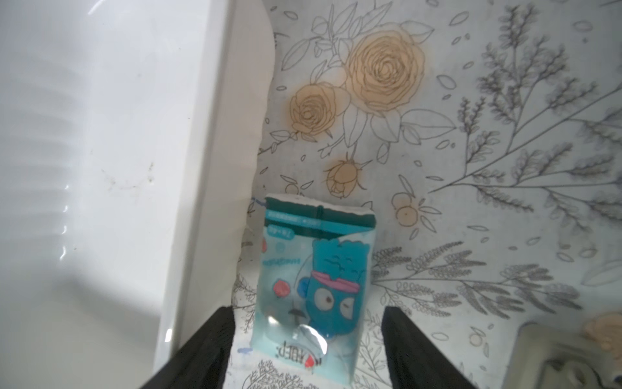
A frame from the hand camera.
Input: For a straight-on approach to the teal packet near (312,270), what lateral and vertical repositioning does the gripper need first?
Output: Move the gripper 0.1 cm to the right and 1.7 cm up.
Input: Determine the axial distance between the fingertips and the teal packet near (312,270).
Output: Estimated 1.0 cm.
